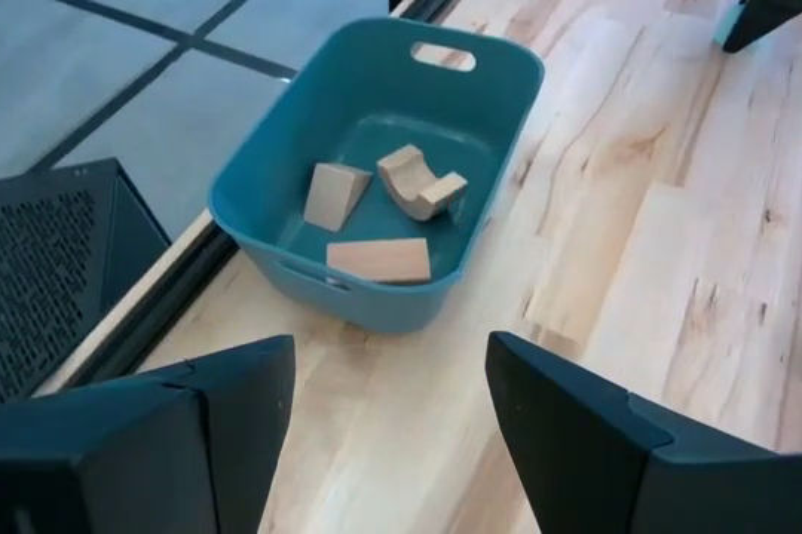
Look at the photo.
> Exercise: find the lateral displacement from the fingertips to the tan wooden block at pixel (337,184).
Maybe 1.6 cm to the left.
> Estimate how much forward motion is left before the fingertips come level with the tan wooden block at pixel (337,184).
23.4 cm in the pointing direction.
